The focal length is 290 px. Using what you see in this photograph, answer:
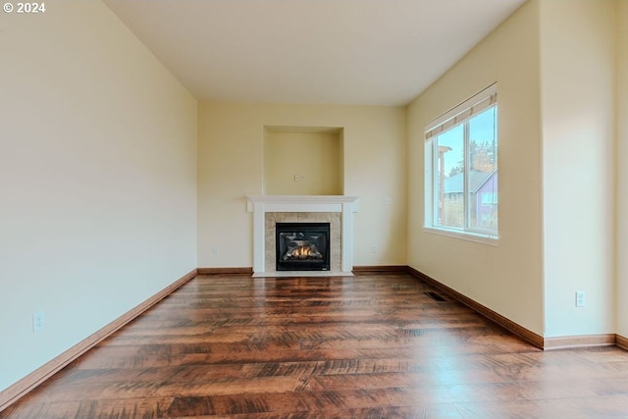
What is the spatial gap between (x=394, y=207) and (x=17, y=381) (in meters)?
4.28

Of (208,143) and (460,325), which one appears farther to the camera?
(208,143)

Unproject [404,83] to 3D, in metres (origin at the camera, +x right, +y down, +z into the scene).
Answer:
(1.14, -1.58, 3.66)

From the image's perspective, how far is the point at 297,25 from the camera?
2.44 metres

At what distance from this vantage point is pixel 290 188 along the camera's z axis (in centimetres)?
484

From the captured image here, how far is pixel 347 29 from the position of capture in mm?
2496

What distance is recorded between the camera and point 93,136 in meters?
2.14

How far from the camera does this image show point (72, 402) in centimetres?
152

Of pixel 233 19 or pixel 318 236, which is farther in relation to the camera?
pixel 318 236

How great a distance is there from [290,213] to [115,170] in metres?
2.48

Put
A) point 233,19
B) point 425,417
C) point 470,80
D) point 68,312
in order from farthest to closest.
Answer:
point 470,80 > point 233,19 > point 68,312 > point 425,417

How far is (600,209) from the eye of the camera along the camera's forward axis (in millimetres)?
2078

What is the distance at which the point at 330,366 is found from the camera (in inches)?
72.7

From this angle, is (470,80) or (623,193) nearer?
(623,193)

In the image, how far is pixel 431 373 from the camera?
5.82 feet

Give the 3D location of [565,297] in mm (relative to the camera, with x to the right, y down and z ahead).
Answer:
(1806, 634, 2086)

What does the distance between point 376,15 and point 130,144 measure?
7.74 ft

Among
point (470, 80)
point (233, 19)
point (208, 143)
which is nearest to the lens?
point (233, 19)

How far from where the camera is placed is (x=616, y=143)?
207 centimetres

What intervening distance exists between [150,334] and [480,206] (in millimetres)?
3187

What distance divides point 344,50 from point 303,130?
6.38 feet

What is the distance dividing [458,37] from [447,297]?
2.62 meters

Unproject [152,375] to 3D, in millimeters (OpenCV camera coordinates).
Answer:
(-975, 1001, 1755)
